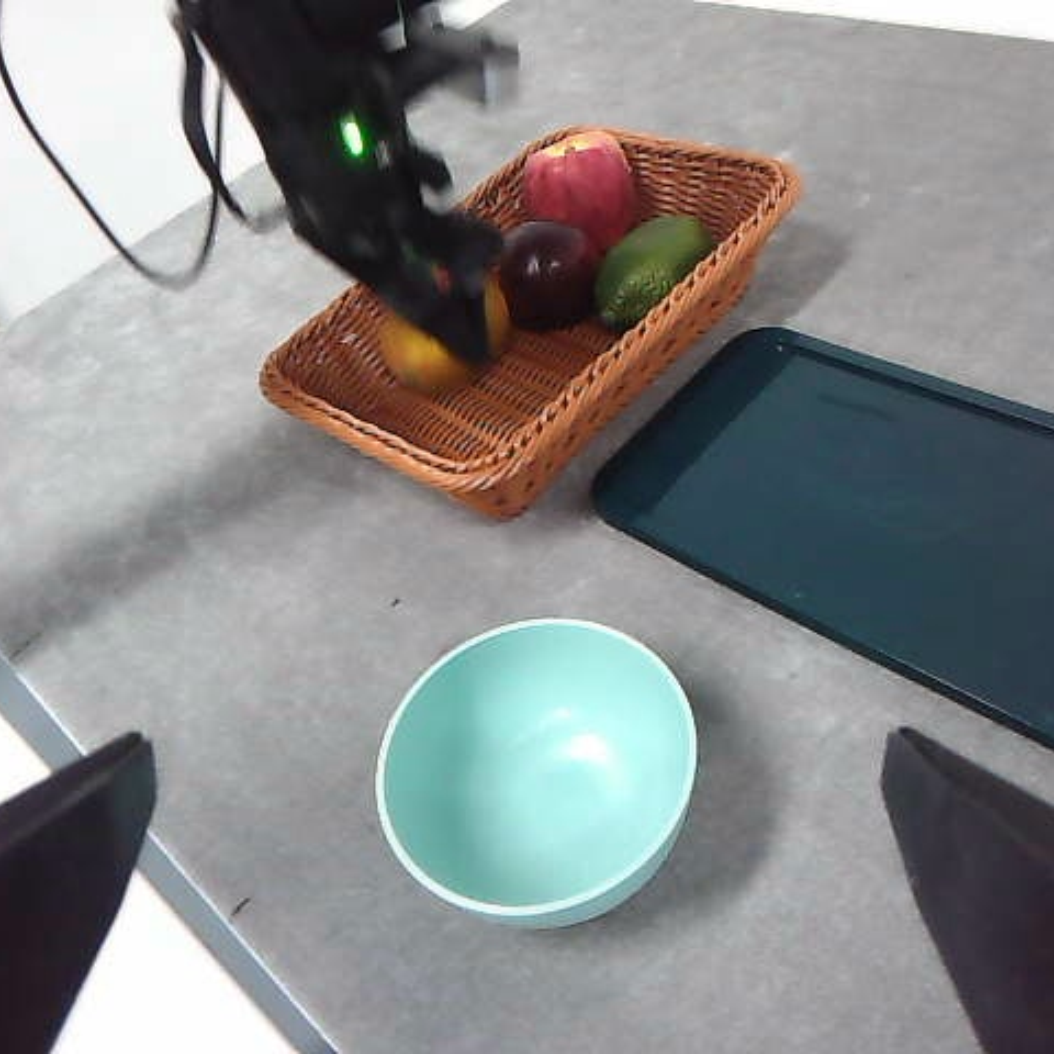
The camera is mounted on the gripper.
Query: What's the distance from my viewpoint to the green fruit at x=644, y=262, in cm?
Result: Roughly 53.8 centimeters from the viewpoint.
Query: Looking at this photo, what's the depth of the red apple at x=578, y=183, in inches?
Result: 23.1 inches.
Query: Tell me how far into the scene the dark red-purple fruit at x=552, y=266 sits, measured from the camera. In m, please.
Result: 0.559 meters.
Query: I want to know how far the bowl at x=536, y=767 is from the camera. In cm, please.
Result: 41.3 centimeters, roughly.
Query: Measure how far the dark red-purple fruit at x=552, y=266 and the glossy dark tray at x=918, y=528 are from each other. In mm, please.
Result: I get 245 millimeters.
